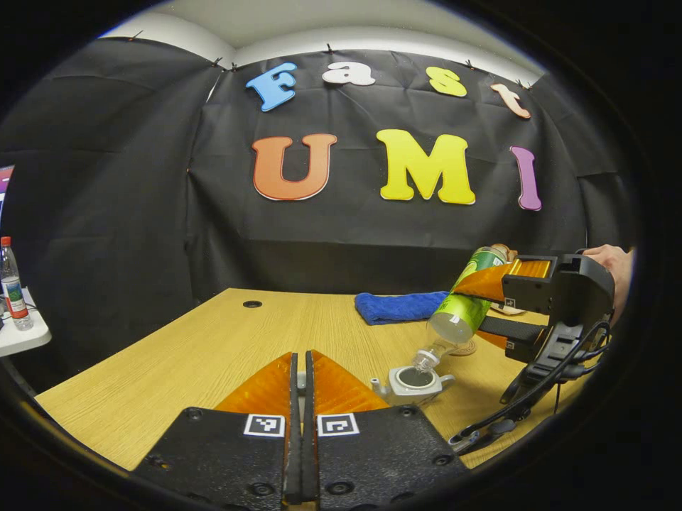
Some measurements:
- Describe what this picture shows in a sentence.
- A fisheye view over a wooden table where a second gripper tips a green-labelled bottle over a small pale teapot, with colourful letters on a black curtain behind.
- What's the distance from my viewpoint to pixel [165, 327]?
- 335 mm.
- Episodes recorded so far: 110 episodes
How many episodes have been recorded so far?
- 110 episodes have been recorded so far.
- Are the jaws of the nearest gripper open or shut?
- They are shut, or very nearly so.
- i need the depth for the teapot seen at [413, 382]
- 200 mm.
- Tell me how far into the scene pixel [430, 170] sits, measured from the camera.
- 680 mm.
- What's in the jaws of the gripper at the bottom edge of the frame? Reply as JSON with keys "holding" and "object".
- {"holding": false, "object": null}
